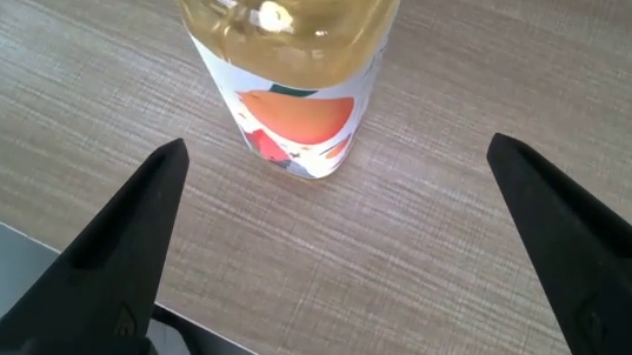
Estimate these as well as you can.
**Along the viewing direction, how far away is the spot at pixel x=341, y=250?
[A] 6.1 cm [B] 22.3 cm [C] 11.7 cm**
[B] 22.3 cm

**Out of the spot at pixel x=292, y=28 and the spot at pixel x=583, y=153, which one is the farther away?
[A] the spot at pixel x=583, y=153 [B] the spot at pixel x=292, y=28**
[A] the spot at pixel x=583, y=153

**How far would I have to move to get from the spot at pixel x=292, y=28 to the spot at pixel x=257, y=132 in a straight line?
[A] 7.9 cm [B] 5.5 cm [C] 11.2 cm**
[A] 7.9 cm

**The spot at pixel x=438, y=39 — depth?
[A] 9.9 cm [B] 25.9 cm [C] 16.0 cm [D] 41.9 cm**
[B] 25.9 cm

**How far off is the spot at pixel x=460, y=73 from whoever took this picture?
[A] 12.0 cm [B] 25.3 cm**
[B] 25.3 cm

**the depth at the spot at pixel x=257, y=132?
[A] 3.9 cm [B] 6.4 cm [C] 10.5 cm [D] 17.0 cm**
[D] 17.0 cm

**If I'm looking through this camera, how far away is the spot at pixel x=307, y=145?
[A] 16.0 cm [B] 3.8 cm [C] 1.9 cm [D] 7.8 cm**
[A] 16.0 cm

